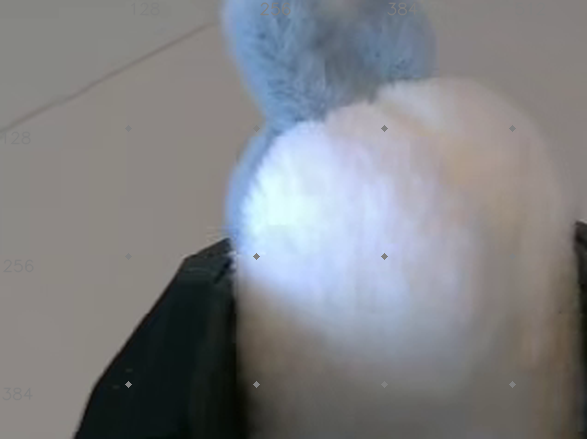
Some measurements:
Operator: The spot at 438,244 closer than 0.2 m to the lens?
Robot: Yes
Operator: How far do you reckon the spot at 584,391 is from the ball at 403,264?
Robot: 0.034 m
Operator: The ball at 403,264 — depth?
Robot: 0.096 m
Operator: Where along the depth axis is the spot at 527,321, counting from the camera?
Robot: 0.100 m
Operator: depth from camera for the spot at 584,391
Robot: 0.102 m
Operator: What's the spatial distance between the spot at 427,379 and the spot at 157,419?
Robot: 0.037 m
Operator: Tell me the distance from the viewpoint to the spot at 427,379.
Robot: 0.098 m
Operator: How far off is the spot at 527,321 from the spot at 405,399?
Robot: 0.020 m
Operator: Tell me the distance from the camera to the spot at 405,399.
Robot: 0.098 m
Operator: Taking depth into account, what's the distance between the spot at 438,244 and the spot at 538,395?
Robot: 0.027 m
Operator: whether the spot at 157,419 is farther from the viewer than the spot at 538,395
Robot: No
